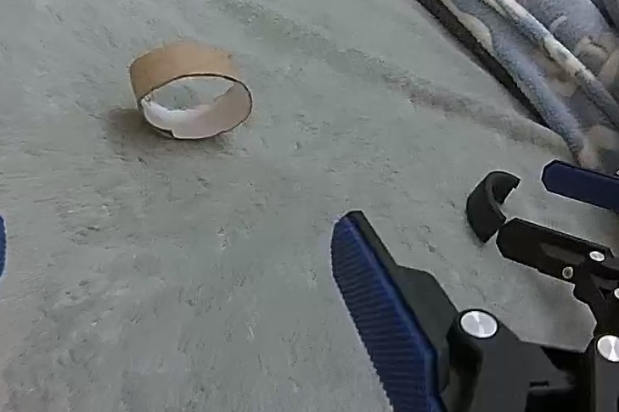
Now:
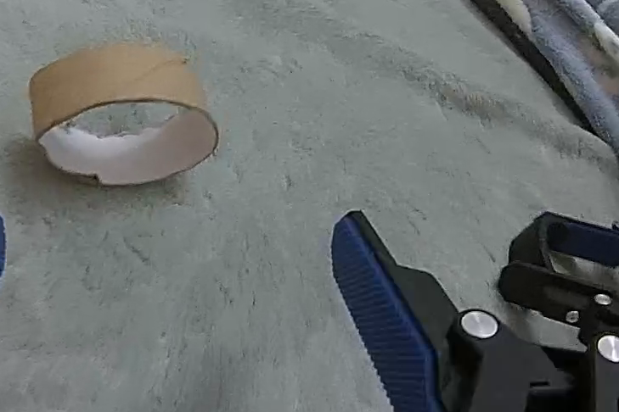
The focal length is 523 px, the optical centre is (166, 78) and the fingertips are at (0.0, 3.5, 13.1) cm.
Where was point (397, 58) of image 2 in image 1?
[379, 68]
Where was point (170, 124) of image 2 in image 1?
[218, 100]
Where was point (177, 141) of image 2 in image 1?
[223, 111]
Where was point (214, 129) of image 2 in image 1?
[249, 99]
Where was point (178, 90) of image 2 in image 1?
[228, 70]
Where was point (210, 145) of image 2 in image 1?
[245, 111]
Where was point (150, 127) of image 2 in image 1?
[204, 104]
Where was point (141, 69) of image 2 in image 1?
[204, 58]
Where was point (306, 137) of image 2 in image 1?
[311, 119]
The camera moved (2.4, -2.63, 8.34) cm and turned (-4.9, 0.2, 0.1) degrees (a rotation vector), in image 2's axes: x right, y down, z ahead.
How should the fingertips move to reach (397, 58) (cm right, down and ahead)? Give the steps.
Match in image 1: (379, 68)
Lens distortion: noticeable, but triangulation still works here
Corrected for the turn = (379, 68) rotated by (4.9, -0.2, -0.1) degrees = (378, 23)
Shift in y = 23 - 58 = -35 px
Pixels from centre = 23 - 78 = -55 px
Depth = (focal length * move down - pixels from centre * move ahead) / shift = (523 * (-2.63) - (-55) * 8.34) / (-35) = (-1375.49 - (-458.7)) / (-35) = -916.79 / (-35) = 26.2 cm
Right of the camera: about 12.5 cm
Down from the camera: about -1.1 cm
Offset = (right, down, depth) - fingertips = (12.5, -1.1, 26.2) - (0.0, 3.5, 13.1) = (12.5, -4.6, 13.1) cm
Is that point where the fingertips would close? no
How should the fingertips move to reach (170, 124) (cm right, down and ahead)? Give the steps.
Match in image 1: (218, 100)
Lens distortion: small
Corrected for the turn = (218, 100) rotated by (4.9, -0.2, -0.1) degrees = (216, 55)
Shift in y = 55 - 124 = -69 px
Pixels from centre = 55 - 78 = -23 px
Depth = (focal length * move down - pixels from centre * move ahead) / shift = (523 * (-2.63) - (-23) * 8.34) / (-69) = (-1375.49 - (-191.82)) / (-69) = -1183.67 / (-69) = 17.2 cm
Right of the camera = (x - centre x) * depth / focal length = (170 - 166) * 17.2 / 523 = 0.1 cm
Down from the camera = (y - centre y) * depth / focal length = (124 - 78) * 17.2 / 523 = 1.5 cm
Offset = (right, down, depth) - fingertips = (0.1, 1.5, 17.2) - (0.0, 3.5, 13.1) = (0.1, -2.0, 4.1) cm
Is that point where the fingertips would close? no
